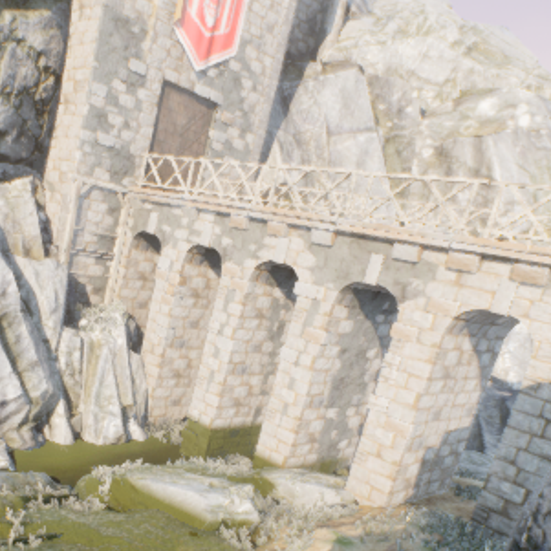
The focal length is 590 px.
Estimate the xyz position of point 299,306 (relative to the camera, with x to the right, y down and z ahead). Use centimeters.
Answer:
(55, 97, 1697)

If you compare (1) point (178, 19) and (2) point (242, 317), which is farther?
(1) point (178, 19)

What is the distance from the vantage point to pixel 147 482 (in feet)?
41.8

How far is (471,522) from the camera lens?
44.3ft

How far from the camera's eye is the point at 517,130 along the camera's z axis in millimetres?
32478

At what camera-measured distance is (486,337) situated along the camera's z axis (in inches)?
656

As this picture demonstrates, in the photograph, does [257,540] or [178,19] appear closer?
[257,540]

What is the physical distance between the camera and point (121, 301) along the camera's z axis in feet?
69.9

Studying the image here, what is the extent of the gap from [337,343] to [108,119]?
36.6 feet

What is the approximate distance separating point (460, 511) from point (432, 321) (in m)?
4.86

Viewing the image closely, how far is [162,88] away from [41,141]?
193 inches

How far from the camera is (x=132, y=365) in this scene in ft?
66.0

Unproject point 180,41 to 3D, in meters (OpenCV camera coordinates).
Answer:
(-3.64, -8.20, 22.52)

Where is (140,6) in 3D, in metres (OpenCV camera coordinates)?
(-4.77, -8.89, 21.10)

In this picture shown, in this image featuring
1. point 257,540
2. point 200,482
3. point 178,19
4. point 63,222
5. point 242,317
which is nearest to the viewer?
point 257,540

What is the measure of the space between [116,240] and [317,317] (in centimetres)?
924

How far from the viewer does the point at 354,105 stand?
31.8 m

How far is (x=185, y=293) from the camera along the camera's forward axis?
20426 mm

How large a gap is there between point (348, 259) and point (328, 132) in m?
15.9

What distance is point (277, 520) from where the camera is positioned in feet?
43.7

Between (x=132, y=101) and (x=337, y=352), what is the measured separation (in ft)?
38.0

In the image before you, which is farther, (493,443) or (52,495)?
(493,443)

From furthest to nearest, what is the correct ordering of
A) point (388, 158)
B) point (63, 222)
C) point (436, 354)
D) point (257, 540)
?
1. point (388, 158)
2. point (63, 222)
3. point (436, 354)
4. point (257, 540)
